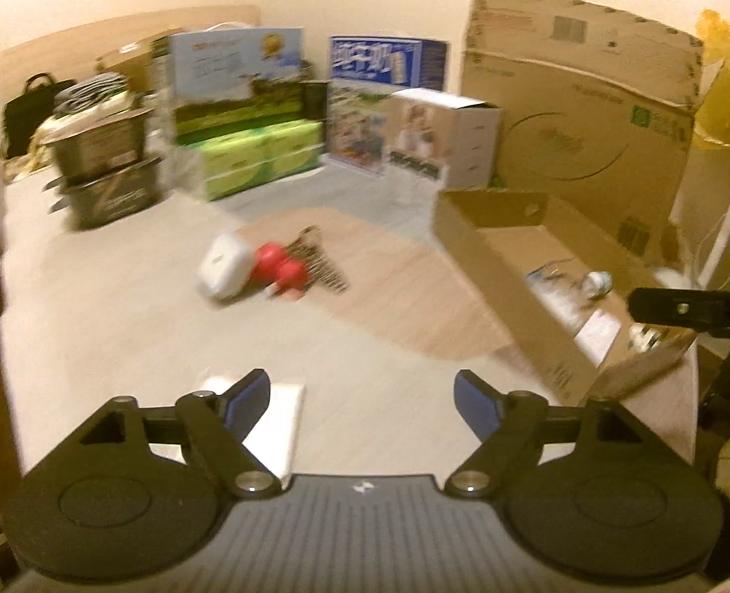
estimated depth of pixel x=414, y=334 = 35.2 centimeters
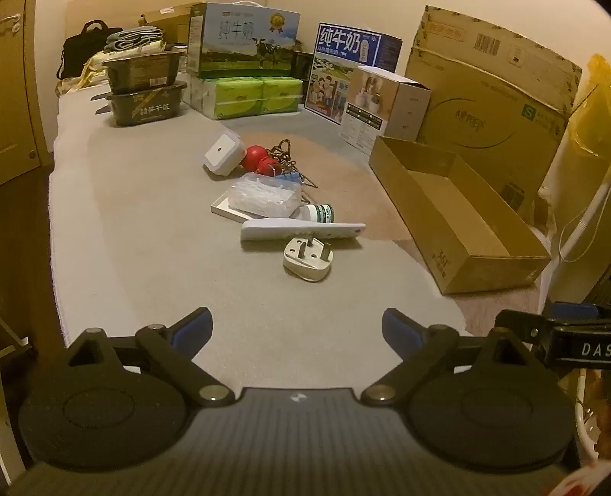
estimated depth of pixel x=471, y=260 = 27.4 centimeters
